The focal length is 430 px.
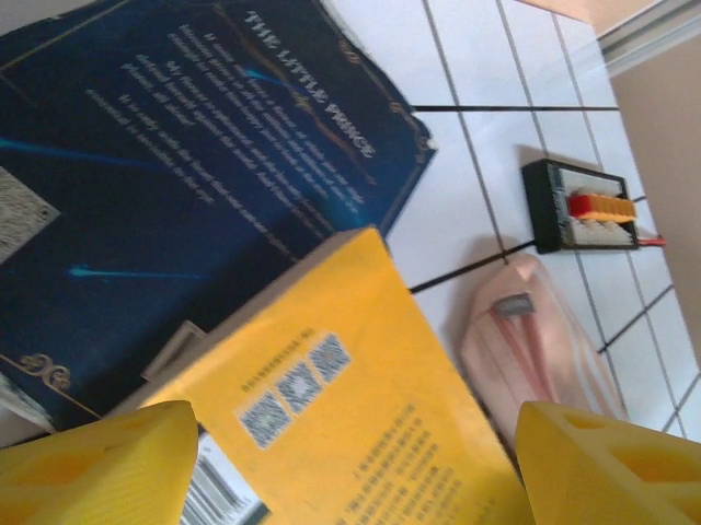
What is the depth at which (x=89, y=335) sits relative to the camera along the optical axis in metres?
0.127

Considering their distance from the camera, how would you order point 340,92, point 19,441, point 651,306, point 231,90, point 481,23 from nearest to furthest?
point 19,441
point 231,90
point 340,92
point 481,23
point 651,306

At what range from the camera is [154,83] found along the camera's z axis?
0.155m

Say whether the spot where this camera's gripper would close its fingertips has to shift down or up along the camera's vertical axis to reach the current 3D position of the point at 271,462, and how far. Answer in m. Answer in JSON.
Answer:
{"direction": "down", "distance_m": 0.029}

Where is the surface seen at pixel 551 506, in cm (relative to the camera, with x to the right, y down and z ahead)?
(3.7, 4.5, 7.9)

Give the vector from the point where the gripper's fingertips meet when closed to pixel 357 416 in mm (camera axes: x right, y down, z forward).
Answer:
(2, 22, 66)

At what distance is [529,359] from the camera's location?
226 millimetres

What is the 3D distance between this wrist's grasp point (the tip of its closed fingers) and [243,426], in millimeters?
56

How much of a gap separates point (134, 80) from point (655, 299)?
48.3 cm

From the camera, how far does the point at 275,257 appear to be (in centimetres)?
17.1

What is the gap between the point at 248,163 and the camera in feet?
0.556

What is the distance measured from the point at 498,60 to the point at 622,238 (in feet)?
0.595

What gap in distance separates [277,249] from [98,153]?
0.069 metres

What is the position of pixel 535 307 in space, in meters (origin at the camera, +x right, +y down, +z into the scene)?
(0.109, 0.025, 0.251)

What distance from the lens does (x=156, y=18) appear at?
15.9cm

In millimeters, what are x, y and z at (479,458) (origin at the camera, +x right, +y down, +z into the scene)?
(58, 86, 192)

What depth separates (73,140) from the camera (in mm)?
135

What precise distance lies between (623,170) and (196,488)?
48.4 centimetres

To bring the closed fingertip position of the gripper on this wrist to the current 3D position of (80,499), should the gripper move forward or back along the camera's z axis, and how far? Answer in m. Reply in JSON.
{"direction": "back", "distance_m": 0.037}

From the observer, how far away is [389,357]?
0.173m

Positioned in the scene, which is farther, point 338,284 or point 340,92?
point 340,92

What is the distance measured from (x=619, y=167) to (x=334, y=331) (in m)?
0.413

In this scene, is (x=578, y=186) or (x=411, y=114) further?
(x=578, y=186)

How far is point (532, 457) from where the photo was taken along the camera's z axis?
0.086 meters

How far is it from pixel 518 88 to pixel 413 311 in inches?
9.68

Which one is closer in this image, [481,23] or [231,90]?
[231,90]

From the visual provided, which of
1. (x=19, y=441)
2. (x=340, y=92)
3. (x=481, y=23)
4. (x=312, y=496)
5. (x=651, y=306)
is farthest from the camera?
(x=651, y=306)
